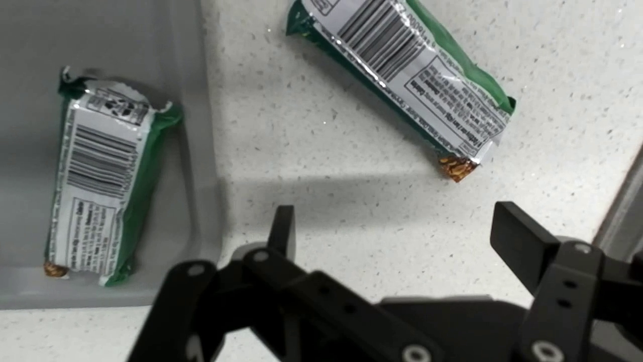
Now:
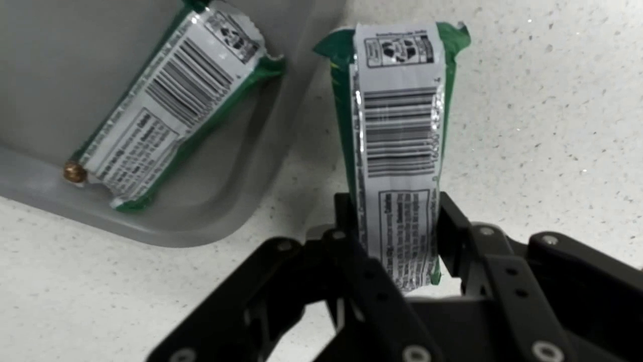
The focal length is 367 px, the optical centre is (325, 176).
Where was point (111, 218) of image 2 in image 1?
[109, 295]
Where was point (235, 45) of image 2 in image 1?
[124, 112]
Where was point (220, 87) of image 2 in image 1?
[128, 154]
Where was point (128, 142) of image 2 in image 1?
[77, 230]
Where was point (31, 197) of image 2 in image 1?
[33, 301]
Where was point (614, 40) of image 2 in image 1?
out of view
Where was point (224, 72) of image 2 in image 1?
[125, 140]
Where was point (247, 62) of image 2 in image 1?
[142, 122]
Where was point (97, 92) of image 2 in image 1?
[43, 193]
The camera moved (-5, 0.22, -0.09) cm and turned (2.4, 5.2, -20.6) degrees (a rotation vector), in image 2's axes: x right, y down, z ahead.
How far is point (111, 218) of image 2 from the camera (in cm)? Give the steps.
Same point in image 1: (109, 295)
Lens distortion: small
Without the rotation = (109, 295) rotated by (-2.4, -5.2, 20.6) degrees = (25, 224)
Shift in x = 25 - 111 = -86 px
Pixels from centre = 25 - 325 = -300 px
Depth = (focal length * move right - pixels from centre * move ahead) / shift = (367 * (-5) - (-300) * (-0.09)) / (-86) = (-1835 - 27) / (-86) = -1862 / (-86) = 21.7 cm
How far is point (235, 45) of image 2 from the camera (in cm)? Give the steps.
Same point in image 1: (124, 112)
Lens distortion: small
Without the rotation = (124, 112) rotated by (-2.4, -5.2, 20.6) degrees = (117, 49)
Shift in x = 117 - 235 = -118 px
Pixels from centre = 117 - 325 = -208 px
Depth = (focal length * move right - pixels from centre * move ahead) / shift = (367 * (-5) - (-208) * (-0.09)) / (-118) = (-1835 - 18.72) / (-118) = -1853.72 / (-118) = 15.7 cm
